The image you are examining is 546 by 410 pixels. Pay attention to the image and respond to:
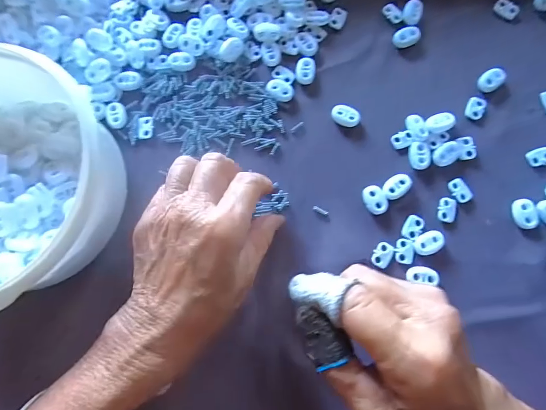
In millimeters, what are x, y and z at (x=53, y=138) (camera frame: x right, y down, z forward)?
(-156, -47, 244)

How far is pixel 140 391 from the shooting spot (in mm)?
181

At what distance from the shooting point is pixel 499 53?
0.29 metres

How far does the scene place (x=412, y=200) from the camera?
268 mm

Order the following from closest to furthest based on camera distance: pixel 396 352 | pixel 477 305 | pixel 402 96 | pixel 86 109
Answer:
pixel 396 352 < pixel 86 109 < pixel 477 305 < pixel 402 96

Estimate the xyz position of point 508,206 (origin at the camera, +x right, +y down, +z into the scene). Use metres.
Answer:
(0.180, 0.001, 0.264)

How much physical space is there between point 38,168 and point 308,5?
9.90 inches

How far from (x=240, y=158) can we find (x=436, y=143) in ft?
0.51

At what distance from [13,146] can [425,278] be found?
12.01 inches

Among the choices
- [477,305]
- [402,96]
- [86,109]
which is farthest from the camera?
[402,96]

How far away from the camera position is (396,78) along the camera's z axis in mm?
288

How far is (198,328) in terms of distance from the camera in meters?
0.19

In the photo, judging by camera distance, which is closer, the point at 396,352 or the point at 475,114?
the point at 396,352

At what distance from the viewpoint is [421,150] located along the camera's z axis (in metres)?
0.27

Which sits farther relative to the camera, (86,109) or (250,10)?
(250,10)

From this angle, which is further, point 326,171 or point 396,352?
point 326,171

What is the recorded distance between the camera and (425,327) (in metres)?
0.16

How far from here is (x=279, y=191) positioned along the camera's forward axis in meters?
0.27

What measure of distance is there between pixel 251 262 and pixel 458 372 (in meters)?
0.12

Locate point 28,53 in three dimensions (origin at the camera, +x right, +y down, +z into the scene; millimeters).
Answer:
(-150, -93, 212)

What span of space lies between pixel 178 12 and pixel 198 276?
241mm

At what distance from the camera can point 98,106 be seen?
284mm

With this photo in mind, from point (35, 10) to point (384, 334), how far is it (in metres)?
0.35
